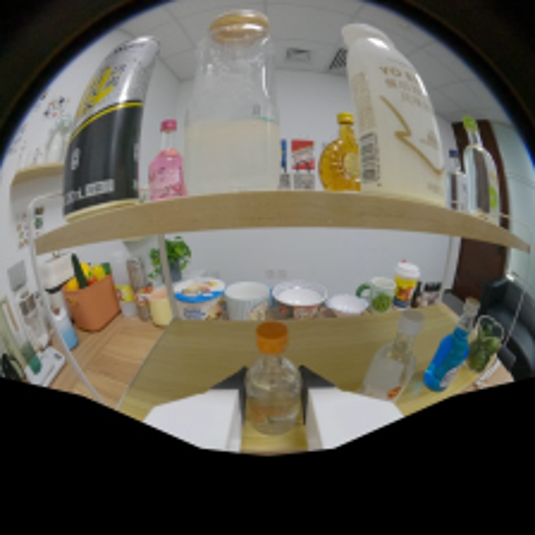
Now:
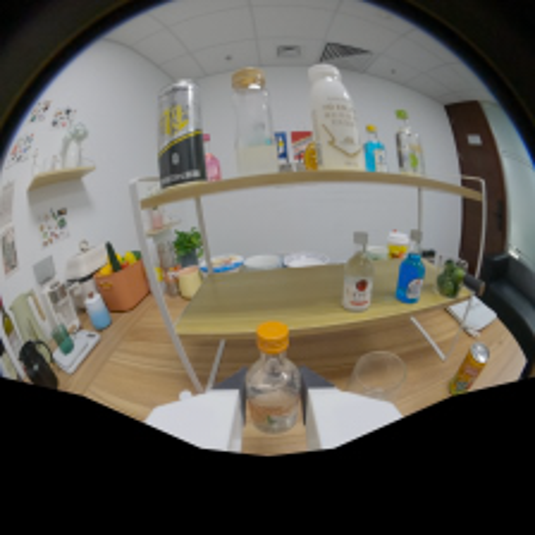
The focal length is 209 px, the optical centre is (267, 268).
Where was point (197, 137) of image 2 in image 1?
[127, 114]
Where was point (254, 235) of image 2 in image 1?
[244, 247]
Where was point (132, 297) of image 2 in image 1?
[100, 317]
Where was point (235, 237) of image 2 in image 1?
[224, 248]
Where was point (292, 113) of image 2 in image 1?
[295, 120]
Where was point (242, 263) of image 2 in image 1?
[222, 293]
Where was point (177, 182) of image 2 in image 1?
[75, 207]
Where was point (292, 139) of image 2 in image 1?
[292, 148]
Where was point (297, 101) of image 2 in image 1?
[301, 108]
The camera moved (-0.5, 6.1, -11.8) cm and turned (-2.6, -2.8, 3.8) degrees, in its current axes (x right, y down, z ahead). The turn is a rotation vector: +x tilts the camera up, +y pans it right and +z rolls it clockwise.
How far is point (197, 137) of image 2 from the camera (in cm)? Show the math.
Match in image 1: (127, 114)
Lens distortion: too large to triangulate
Estimated depth ≈ 18.4 cm
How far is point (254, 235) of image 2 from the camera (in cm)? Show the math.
Match in image 1: (244, 247)
Lens distortion: small
Without the rotation = (244, 247) rotated by (2.6, 2.8, -3.8) degrees = (253, 239)
Disparity in y = 239 - 235 = 4 px, too small to triangulate
Estimated depth ≈ 205.4 cm
